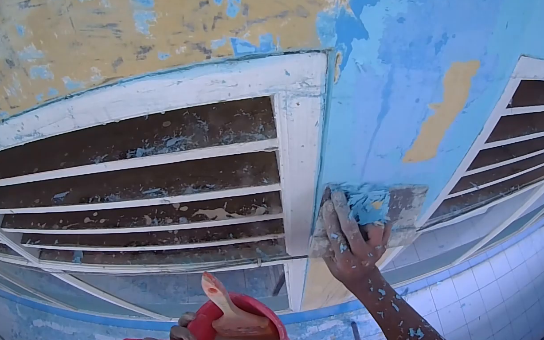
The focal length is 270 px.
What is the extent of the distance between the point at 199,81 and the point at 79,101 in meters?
0.115

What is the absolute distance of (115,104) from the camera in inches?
8.05

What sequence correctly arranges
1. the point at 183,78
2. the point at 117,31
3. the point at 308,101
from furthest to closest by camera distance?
the point at 308,101
the point at 183,78
the point at 117,31

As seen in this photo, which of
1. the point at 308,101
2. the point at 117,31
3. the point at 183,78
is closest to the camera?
the point at 117,31

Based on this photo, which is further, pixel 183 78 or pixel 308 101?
pixel 308 101

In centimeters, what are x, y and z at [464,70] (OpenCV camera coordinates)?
(19.3, -9.8, 21.1)

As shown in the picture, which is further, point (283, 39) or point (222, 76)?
point (222, 76)

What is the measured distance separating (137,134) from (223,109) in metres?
0.116

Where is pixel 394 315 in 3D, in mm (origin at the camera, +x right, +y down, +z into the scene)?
(185, 234, 353)

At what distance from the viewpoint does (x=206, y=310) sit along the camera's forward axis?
385mm

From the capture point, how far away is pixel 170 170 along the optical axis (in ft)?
1.263

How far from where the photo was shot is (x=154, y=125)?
1.040ft

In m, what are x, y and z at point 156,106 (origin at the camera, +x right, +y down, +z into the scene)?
(-0.099, -0.052, 0.212)

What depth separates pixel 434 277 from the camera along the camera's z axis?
2345 mm

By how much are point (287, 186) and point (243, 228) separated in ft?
0.657

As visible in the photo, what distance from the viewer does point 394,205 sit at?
1.249ft

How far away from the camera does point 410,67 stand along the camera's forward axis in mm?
207

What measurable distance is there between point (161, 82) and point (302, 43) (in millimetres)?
113

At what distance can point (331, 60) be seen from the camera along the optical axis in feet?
0.651

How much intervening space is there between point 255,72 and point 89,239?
0.532 metres

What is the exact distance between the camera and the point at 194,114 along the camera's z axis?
327 mm

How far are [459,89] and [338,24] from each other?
0.546 feet
